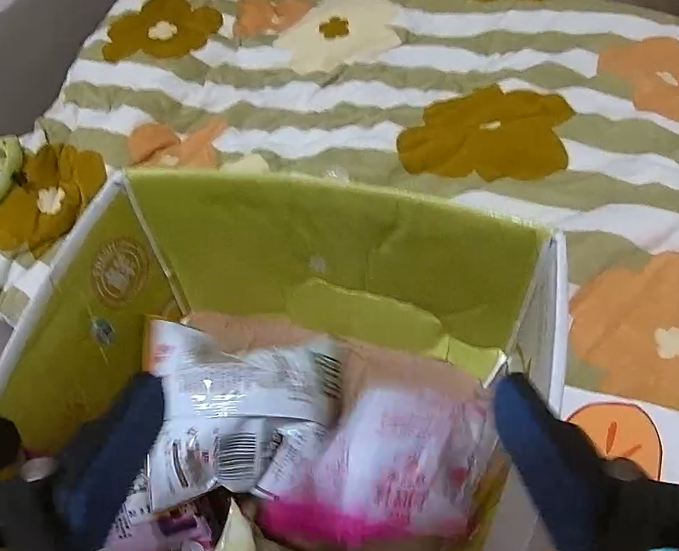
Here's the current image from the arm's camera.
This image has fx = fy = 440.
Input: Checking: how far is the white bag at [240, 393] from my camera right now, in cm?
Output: The camera is 19.3 centimetres from the white bag at [240, 393].
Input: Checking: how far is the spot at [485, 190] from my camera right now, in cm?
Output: The camera is 51.6 centimetres from the spot at [485, 190].
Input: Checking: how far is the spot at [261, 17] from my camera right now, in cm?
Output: The camera is 89.1 centimetres from the spot at [261, 17].
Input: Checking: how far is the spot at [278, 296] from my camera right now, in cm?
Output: The camera is 26.7 centimetres from the spot at [278, 296].
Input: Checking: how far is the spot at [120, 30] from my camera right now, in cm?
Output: The camera is 82.9 centimetres from the spot at [120, 30].
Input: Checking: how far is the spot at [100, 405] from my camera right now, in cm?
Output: The camera is 23.7 centimetres from the spot at [100, 405].
